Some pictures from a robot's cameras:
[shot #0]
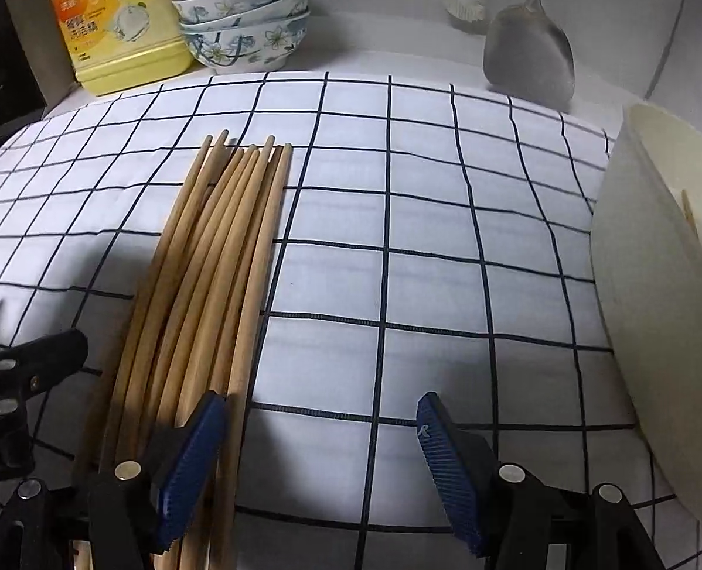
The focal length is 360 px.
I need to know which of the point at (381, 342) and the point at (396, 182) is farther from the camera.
The point at (396, 182)

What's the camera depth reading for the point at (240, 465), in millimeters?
Roughly 108 mm

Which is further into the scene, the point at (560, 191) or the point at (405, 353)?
The point at (560, 191)

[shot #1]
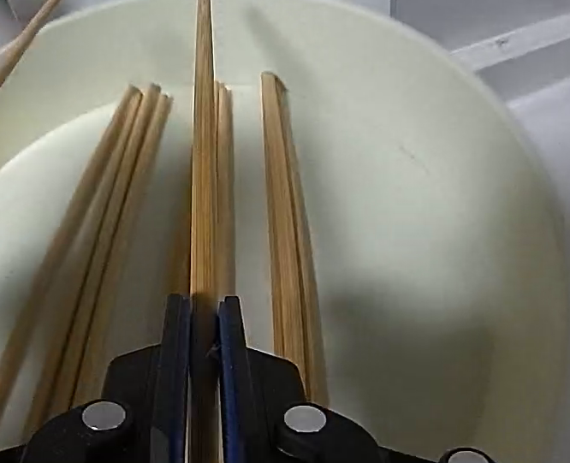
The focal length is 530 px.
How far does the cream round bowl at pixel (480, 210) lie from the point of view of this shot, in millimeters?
Roughly 201 mm

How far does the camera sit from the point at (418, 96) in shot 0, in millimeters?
Roughly 234 mm

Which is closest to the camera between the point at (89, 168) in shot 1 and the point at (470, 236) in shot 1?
The point at (470, 236) in shot 1

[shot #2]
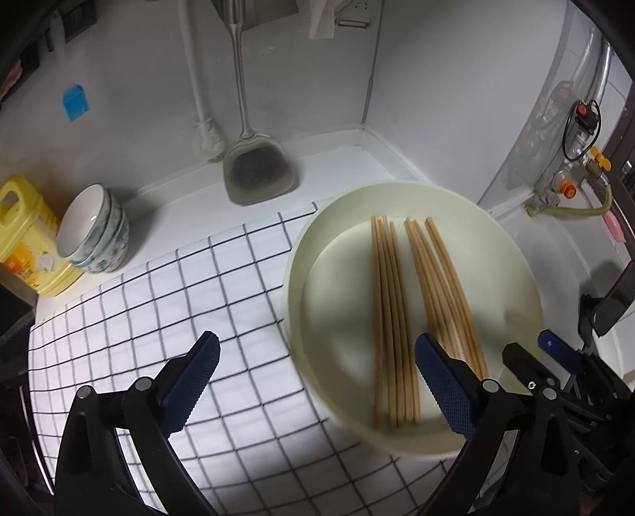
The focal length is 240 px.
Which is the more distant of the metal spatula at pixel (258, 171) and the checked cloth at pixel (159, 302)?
The metal spatula

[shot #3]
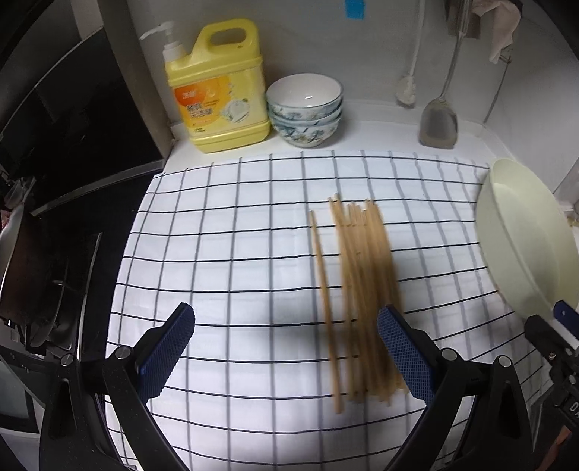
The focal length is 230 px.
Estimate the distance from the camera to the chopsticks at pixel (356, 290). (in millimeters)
Roughly 235 mm

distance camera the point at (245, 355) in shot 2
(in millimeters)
Roughly 234 mm

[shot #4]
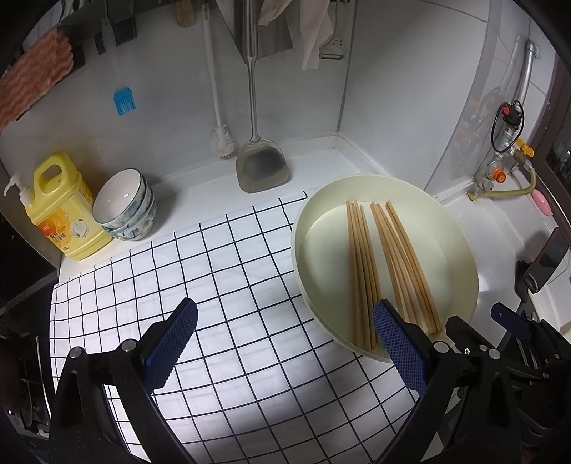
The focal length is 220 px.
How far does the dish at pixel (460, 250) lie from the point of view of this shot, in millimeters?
Roughly 273 mm

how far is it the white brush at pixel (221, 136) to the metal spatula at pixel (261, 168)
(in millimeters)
Roughly 99 mm

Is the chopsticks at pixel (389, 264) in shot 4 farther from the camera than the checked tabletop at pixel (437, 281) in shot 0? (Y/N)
Y

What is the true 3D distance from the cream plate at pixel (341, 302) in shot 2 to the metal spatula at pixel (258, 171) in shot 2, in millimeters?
Roughly 193 mm

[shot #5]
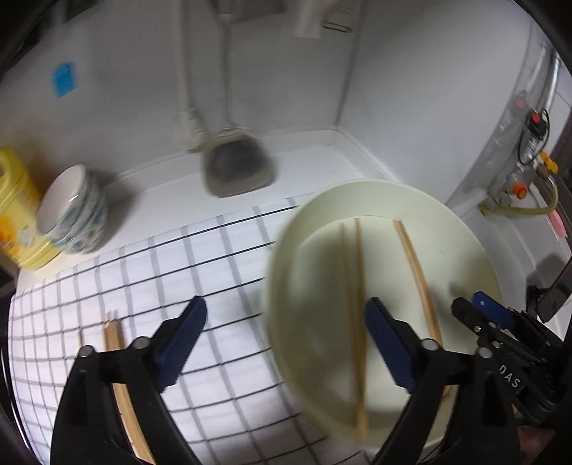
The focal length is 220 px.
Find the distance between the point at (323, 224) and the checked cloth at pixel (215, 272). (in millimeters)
Roughly 139 mm

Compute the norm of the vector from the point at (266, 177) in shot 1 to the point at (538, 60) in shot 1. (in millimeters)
Roughly 174 mm

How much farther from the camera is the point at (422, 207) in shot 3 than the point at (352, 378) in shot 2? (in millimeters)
81 mm

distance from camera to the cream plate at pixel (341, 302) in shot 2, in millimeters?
Roughly 244 mm

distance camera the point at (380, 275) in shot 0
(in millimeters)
Roughly 157 mm

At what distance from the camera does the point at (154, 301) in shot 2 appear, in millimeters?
Roughly 250 mm

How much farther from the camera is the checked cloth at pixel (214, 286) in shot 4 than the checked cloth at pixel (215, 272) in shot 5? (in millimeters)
62 mm

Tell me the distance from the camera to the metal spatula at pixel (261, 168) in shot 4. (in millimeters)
Roughly 367 mm

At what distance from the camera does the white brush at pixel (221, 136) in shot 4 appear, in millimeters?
Roughly 358 mm

